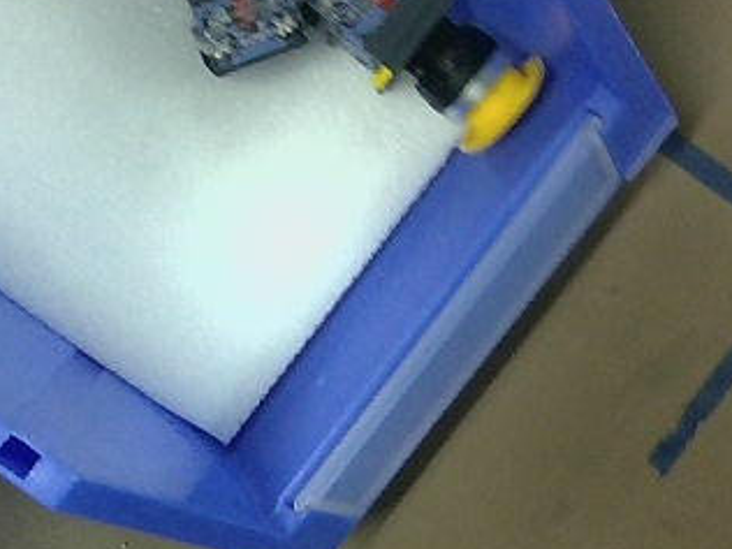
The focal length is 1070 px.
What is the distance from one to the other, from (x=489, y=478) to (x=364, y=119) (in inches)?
5.52

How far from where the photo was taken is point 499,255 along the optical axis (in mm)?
325

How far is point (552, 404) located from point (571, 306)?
0.119 ft

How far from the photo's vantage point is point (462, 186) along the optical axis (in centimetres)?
36.0

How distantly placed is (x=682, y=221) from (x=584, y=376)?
0.214 feet

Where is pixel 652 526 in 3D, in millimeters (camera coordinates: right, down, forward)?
(105, 93, 409)

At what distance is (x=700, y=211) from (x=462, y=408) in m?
0.110

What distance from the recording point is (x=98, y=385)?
0.346 meters

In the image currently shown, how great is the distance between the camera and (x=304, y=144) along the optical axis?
1.228 feet

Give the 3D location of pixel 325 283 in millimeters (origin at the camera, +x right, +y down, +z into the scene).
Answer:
(-14, 3, 378)

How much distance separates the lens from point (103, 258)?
371mm

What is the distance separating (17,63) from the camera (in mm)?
364

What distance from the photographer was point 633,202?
395mm

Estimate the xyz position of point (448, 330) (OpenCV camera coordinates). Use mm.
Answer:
(24, 17, 325)

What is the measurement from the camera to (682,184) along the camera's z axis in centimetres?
39.7

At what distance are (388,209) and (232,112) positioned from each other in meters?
0.064

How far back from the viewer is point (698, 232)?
0.399 meters
